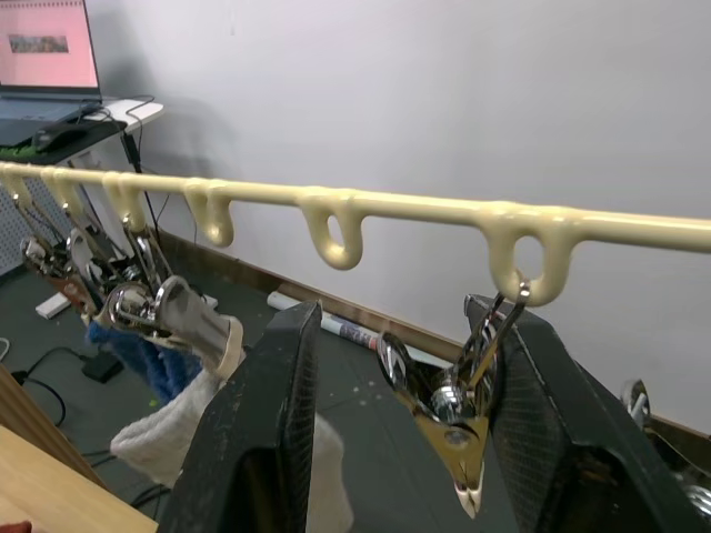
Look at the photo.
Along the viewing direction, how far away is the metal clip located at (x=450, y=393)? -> 8.9 centimetres.
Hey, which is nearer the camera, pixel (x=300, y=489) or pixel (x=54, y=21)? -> That's pixel (x=300, y=489).
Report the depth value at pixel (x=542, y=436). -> 6.6 centimetres or so.
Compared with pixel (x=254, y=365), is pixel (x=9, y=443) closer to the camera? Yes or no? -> no
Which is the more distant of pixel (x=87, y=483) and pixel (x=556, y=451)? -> Probably pixel (x=87, y=483).
